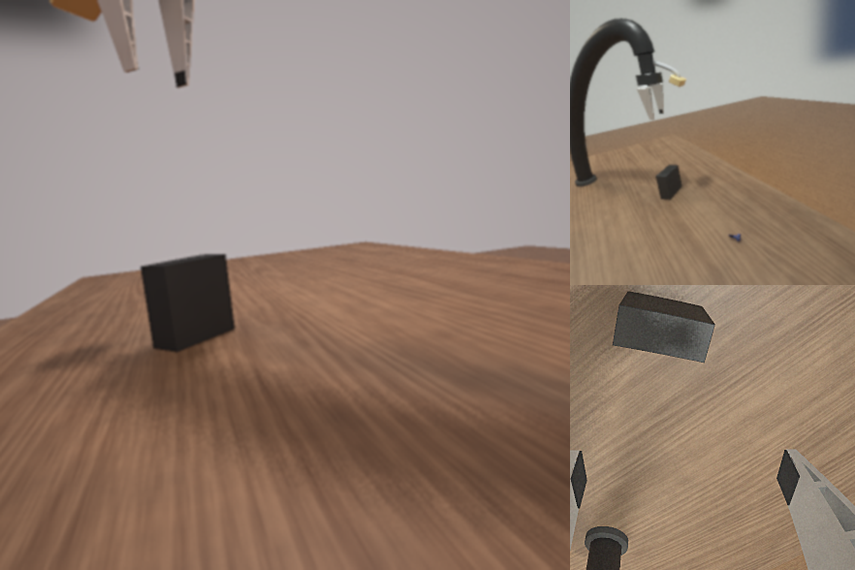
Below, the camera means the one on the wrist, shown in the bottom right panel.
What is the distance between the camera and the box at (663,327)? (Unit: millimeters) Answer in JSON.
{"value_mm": 289}
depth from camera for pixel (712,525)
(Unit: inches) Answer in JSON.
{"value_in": 24.0}
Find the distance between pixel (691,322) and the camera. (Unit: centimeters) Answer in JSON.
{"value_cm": 29.1}
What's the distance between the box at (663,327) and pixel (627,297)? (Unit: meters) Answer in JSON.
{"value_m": 0.064}
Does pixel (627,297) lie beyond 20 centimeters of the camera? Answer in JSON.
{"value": true}
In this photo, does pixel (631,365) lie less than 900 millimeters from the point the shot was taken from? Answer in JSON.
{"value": true}
